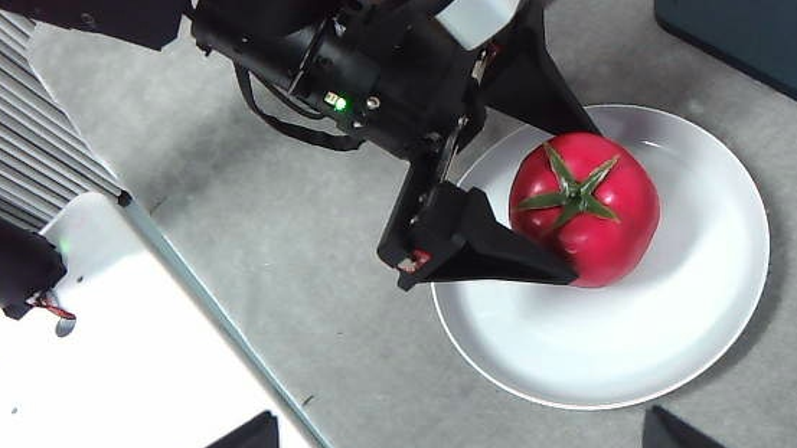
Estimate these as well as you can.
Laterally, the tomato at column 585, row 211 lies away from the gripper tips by 6.1 centimetres right.
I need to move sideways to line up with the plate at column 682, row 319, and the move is 11.6 centimetres right.
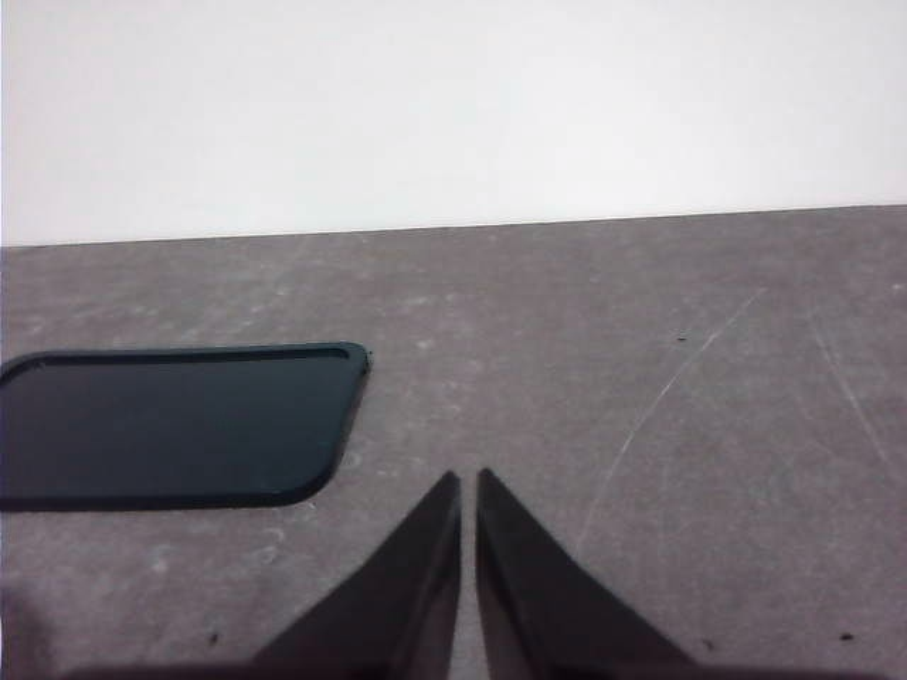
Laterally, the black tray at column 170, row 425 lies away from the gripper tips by 18.1 centimetres left.
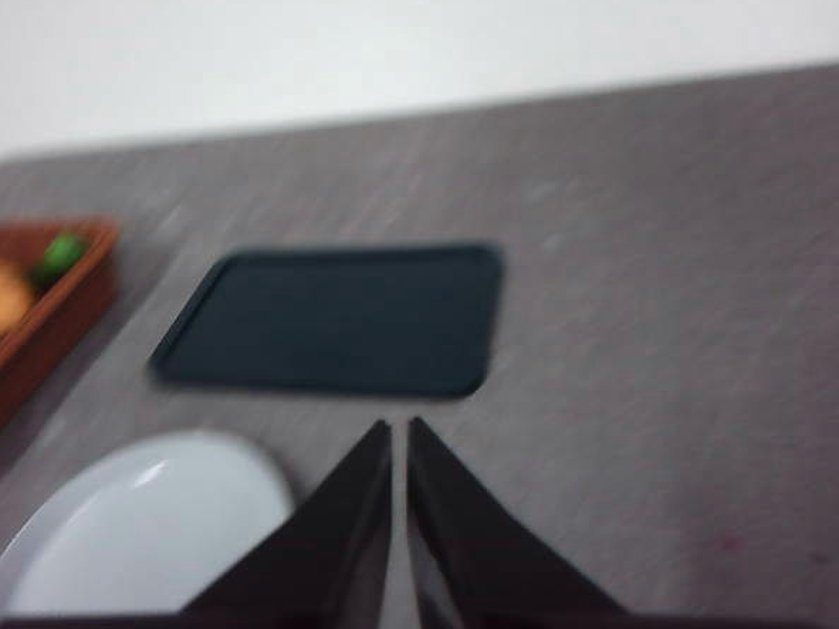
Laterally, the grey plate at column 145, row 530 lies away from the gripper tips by 15.4 centimetres left.
